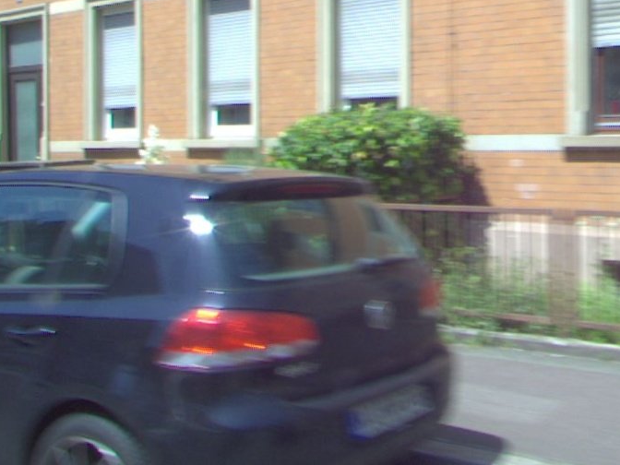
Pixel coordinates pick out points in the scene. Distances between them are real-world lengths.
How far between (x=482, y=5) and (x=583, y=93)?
1.45 metres

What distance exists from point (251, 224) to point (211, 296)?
16.6 inches

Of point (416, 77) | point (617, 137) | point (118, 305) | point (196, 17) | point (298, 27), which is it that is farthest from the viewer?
point (196, 17)

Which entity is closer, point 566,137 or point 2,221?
point 2,221

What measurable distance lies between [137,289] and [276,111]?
767 centimetres

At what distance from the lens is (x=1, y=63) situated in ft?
50.9

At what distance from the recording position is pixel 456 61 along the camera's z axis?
29.3 feet

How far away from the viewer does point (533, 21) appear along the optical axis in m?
8.21

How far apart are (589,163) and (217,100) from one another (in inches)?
219

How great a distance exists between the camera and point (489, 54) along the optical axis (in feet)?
28.4

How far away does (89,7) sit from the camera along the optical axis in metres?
13.7

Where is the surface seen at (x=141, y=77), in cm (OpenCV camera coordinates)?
(-219, -201, 1280)

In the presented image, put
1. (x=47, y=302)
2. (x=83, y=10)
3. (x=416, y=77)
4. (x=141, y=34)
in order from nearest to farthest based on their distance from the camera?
(x=47, y=302)
(x=416, y=77)
(x=141, y=34)
(x=83, y=10)

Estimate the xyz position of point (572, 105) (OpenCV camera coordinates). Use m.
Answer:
(2.39, -1.11, 7.97)

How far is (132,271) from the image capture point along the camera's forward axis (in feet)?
11.4

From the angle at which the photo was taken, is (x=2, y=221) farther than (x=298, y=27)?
No

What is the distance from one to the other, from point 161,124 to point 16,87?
401cm

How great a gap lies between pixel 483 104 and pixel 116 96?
6.54 meters

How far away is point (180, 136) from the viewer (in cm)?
1230

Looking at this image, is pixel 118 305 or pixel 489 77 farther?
pixel 489 77

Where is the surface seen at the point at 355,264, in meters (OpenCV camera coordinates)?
(0.21, 0.14, 4.07)

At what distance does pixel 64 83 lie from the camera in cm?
1422

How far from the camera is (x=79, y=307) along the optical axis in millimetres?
3584
